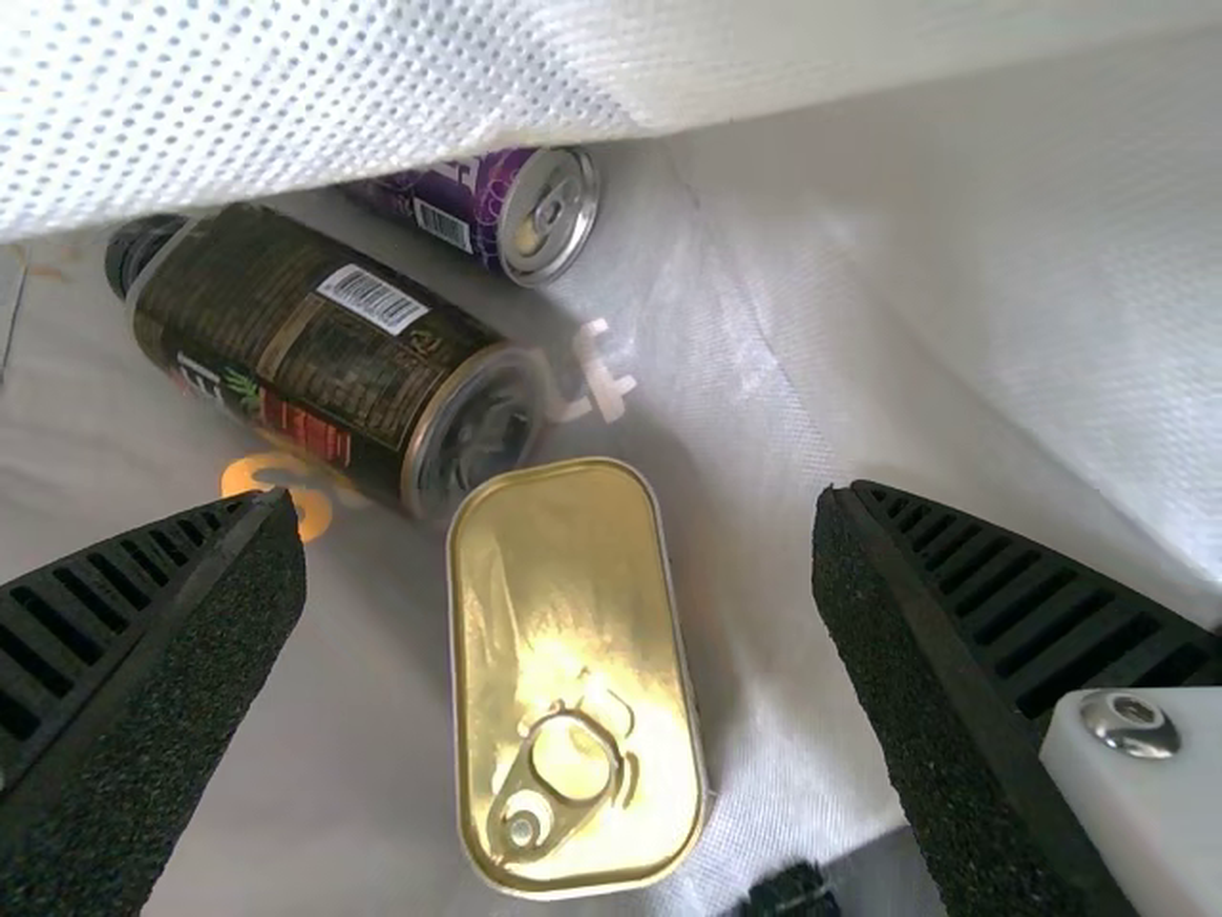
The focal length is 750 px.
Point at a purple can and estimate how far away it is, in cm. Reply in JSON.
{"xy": [518, 201], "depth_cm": 25.7}
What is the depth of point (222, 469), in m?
0.266
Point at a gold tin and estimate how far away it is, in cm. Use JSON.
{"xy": [573, 650], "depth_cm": 18.1}
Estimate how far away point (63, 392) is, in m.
0.269
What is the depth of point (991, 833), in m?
0.063
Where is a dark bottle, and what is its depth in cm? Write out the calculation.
Position in the image: (314, 342)
Edges: (269, 433), (371, 260)
Span in the image = sqrt((371 - 269)**2 + (433 - 260)**2) = 201 px
Physical span ~ 6.1 cm
Depth = focal length * physical span / span in the image = 750 * 6.1 / 201 = 22.8 cm
